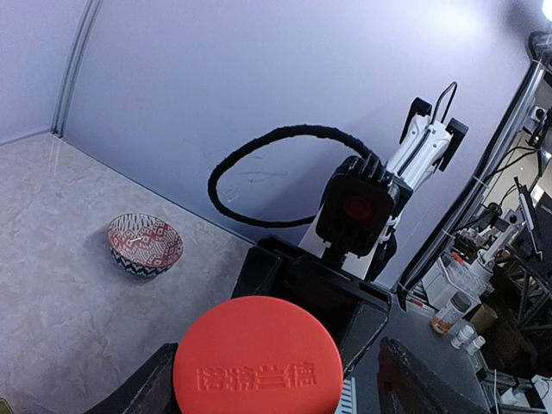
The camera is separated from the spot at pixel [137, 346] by 31.9 centimetres.
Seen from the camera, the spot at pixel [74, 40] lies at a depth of 57.1 centimetres.
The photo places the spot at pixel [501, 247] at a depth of 103.0 centimetres.
